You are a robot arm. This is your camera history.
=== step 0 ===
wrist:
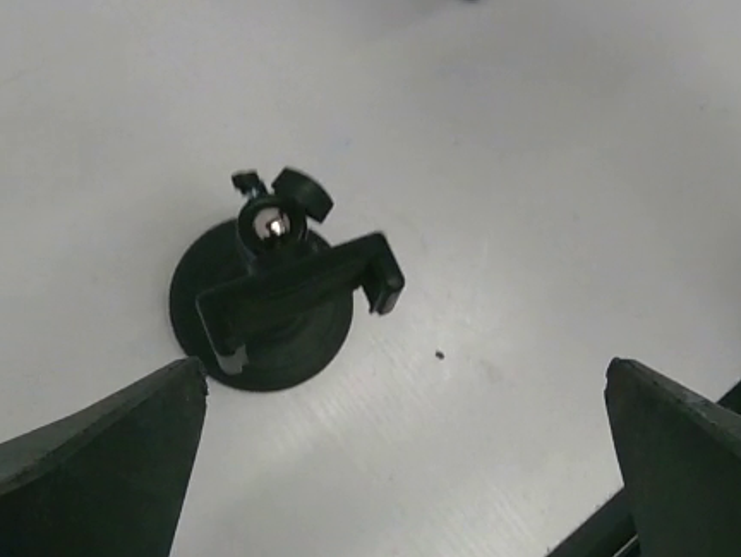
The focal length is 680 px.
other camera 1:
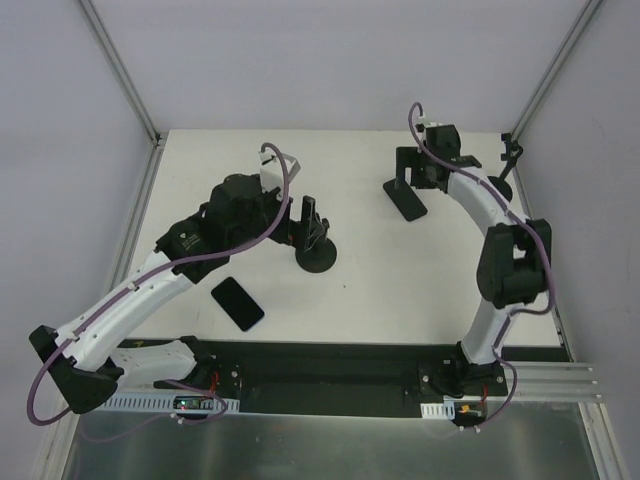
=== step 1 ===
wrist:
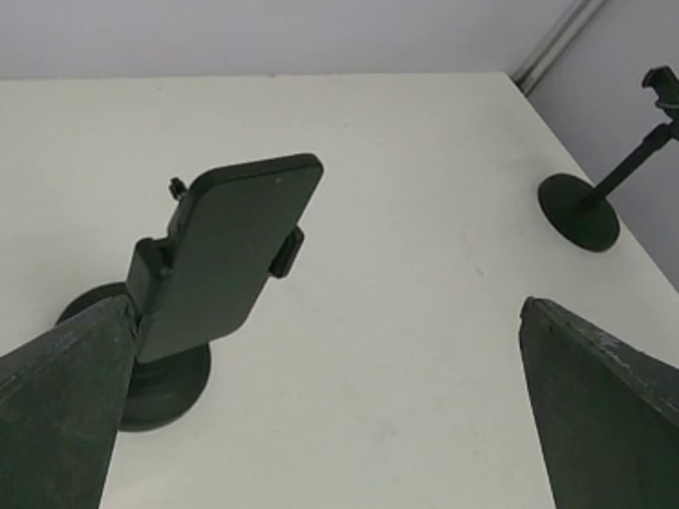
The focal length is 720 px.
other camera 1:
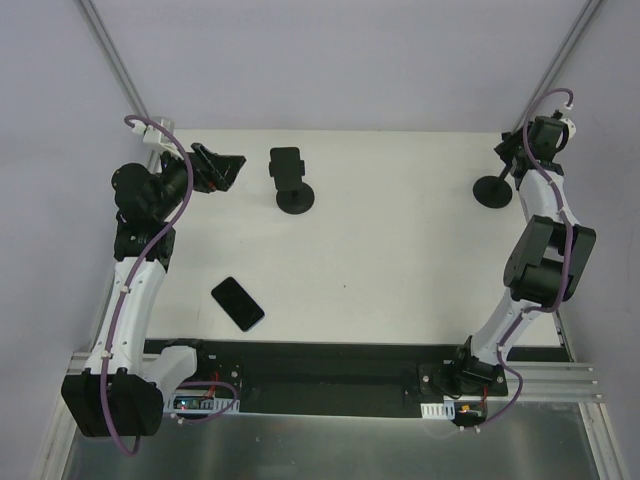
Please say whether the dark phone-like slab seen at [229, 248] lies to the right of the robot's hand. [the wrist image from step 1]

no

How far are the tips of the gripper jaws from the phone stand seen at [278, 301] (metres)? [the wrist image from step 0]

0.112

